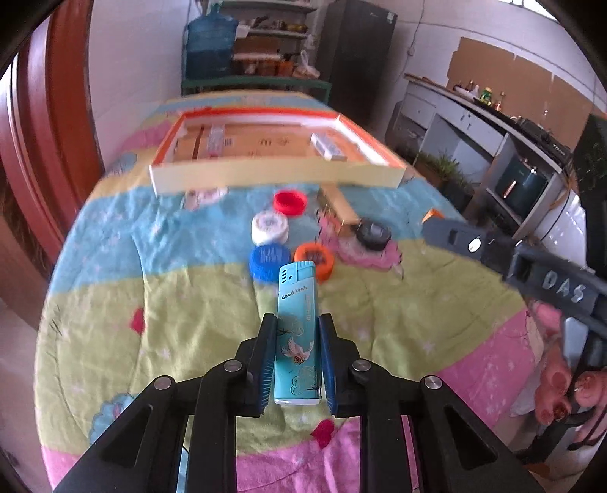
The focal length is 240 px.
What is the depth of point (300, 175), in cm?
23.7
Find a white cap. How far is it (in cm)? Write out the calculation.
Pixel: (270, 225)
Endpoints: (251, 228), (288, 228)
Size in the image = 288 - 251 = 37 px
Physical size ≈ 2.8 cm
Depth = focal length · physical size / size in the image = 240 · 2.8 / 37 = 18.2 cm
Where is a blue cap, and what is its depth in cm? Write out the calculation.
Pixel: (266, 259)
Endpoints: (270, 244), (270, 282)
Size in the image = 282 - 244 = 38 px
Physical size ≈ 2.7 cm
Depth = focal length · physical size / size in the image = 240 · 2.7 / 38 = 17.1 cm
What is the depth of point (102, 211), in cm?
17.9
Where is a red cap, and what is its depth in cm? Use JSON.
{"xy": [291, 202], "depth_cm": 21.8}
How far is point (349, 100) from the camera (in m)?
1.920
